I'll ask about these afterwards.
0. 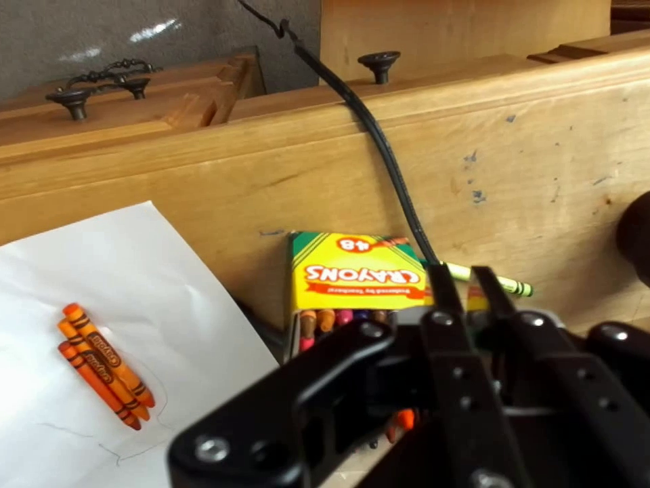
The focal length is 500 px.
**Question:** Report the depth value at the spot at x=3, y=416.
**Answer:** 32.5 cm

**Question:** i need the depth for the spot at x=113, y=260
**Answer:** 27.8 cm

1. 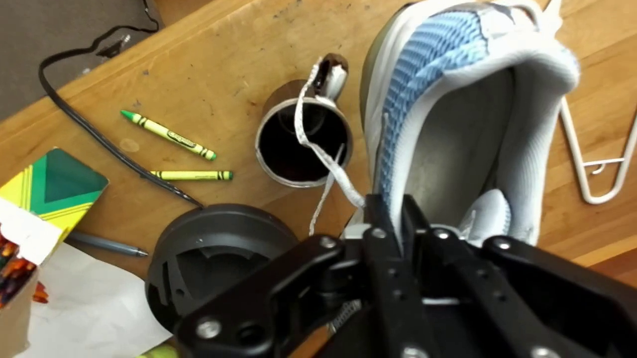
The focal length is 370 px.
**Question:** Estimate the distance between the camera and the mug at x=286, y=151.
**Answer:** 32.7 cm

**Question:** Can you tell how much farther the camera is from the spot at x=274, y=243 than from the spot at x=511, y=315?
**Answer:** 29.9 cm

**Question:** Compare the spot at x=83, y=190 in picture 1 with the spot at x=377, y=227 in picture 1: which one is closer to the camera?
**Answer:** the spot at x=377, y=227 in picture 1

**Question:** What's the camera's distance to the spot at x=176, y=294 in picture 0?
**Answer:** 29.3 cm

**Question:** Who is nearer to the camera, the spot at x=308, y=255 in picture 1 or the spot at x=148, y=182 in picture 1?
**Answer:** the spot at x=308, y=255 in picture 1

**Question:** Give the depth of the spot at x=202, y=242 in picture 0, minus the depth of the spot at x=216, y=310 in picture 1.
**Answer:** 21.2 cm

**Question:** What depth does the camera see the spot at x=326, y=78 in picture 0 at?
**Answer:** 29.2 cm

